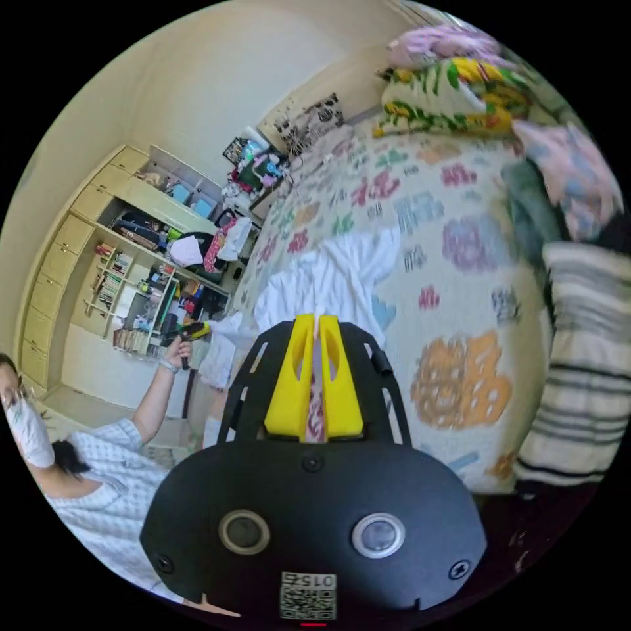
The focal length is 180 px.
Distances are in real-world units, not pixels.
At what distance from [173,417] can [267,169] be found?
381.4 centimetres

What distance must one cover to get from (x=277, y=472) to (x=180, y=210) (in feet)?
10.04

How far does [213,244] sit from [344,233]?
1.64m

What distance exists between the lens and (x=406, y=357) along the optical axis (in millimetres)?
339

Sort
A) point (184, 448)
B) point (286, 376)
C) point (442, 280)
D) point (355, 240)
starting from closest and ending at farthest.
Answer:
point (286, 376) → point (442, 280) → point (355, 240) → point (184, 448)

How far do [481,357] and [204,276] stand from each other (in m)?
2.80

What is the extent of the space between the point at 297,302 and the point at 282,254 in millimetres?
342

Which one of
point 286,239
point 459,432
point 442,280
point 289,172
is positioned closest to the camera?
point 459,432

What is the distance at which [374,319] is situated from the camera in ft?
1.36

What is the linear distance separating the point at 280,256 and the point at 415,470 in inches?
35.59

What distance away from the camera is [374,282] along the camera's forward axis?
0.45 metres

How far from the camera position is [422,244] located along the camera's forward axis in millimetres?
389

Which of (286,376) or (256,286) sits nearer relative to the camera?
(286,376)

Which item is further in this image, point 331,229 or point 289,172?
point 289,172

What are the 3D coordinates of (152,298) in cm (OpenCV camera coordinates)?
(-211.9, -27.1, 180.2)

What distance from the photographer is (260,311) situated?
0.76 metres

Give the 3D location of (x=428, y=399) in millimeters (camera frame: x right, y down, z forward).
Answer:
(205, 145, 283)

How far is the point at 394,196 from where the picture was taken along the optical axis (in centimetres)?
50.1

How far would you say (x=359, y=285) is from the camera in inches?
18.55

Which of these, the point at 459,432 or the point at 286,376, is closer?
the point at 286,376

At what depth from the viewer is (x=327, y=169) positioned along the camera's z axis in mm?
960

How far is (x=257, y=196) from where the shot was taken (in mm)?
1763

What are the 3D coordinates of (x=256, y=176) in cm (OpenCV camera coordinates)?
(-65.1, -154.2, 157.6)
